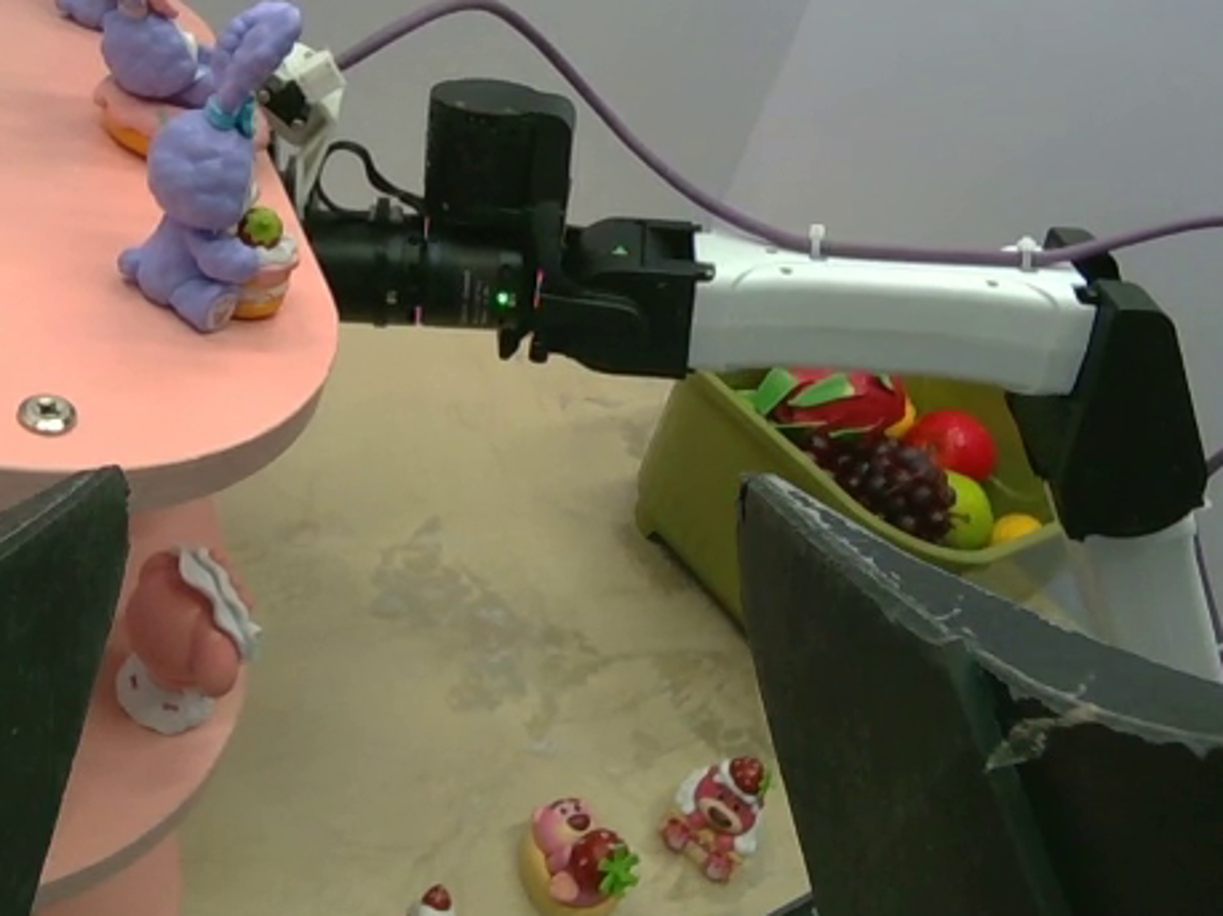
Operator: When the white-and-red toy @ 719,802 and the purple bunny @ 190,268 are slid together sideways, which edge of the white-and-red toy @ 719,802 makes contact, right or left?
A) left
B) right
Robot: A) left
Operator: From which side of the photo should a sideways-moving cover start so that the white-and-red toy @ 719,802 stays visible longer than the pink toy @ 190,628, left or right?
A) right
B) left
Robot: B) left
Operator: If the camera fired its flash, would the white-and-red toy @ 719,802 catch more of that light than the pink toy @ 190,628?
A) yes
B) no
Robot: B) no
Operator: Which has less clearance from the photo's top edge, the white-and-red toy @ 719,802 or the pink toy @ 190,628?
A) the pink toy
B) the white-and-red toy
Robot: A) the pink toy
